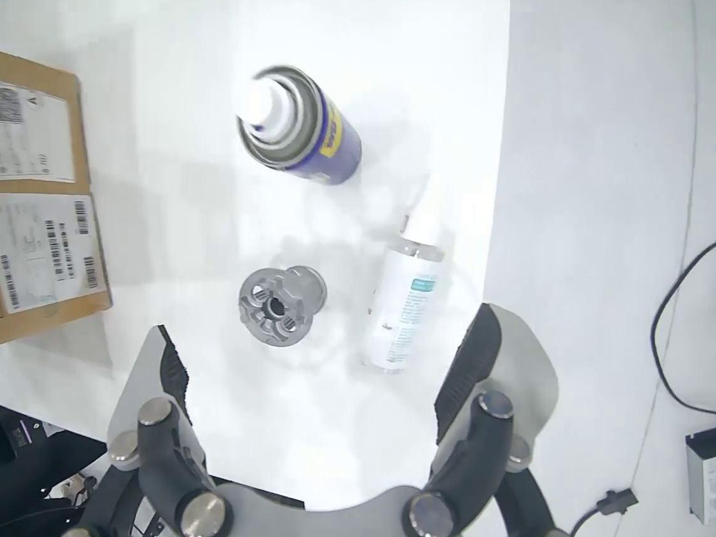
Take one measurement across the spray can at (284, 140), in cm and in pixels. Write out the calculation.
Actual size ≈ 4.6 cm
Opposite edges: (259, 162), (330, 102)
Size in pixels = sqrt((330 - 259)^2 + (162 - 102)^2) = 93 px
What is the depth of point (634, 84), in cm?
55.8
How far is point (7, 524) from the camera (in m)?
0.700
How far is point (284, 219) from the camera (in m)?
0.256
